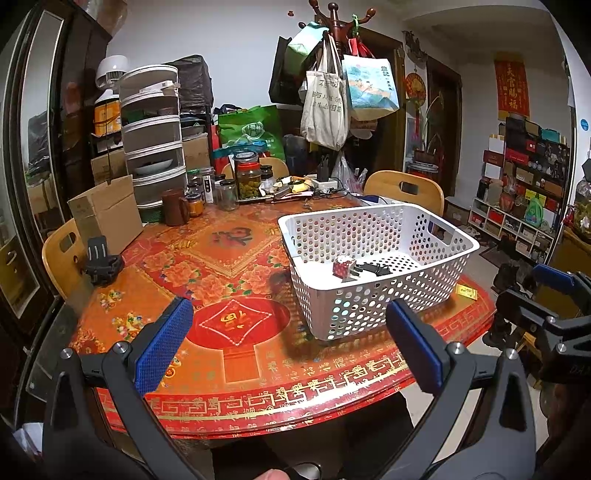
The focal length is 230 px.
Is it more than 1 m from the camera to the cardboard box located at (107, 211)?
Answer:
no
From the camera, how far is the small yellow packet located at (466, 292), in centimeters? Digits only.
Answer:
37.8
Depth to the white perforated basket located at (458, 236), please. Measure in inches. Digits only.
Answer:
12.8
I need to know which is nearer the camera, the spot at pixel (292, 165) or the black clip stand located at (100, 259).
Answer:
black clip stand located at (100, 259)
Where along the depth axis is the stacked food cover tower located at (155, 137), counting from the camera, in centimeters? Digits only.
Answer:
73.7
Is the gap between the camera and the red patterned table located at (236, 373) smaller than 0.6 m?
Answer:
yes
